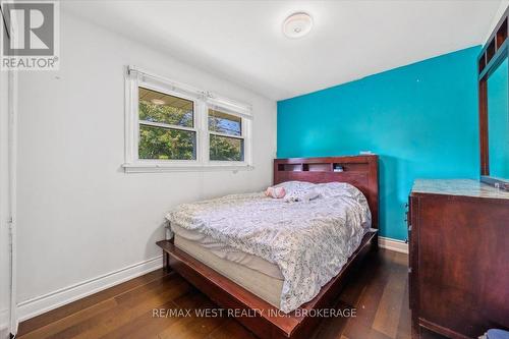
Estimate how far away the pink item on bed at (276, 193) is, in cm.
287.9
